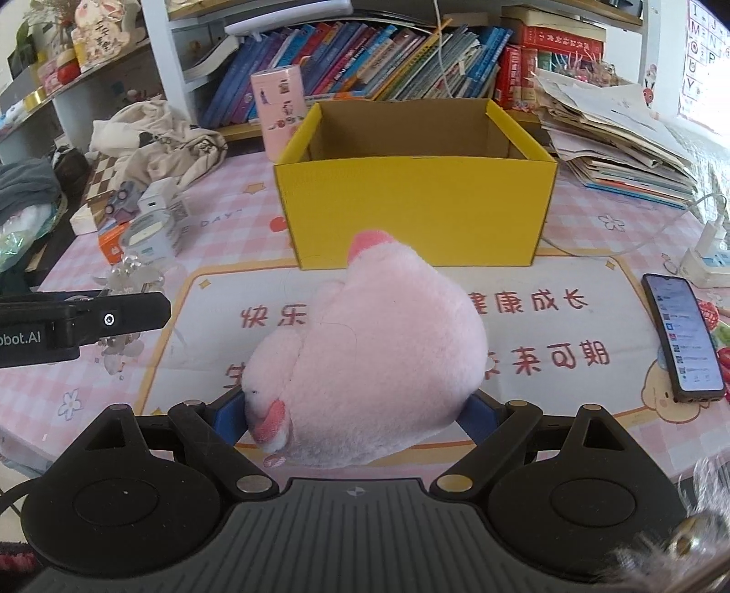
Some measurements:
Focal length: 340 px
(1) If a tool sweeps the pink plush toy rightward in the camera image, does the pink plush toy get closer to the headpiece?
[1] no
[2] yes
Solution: 1
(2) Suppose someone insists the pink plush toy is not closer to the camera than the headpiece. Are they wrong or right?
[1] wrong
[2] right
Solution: 1
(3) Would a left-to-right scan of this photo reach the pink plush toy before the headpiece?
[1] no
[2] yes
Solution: 1
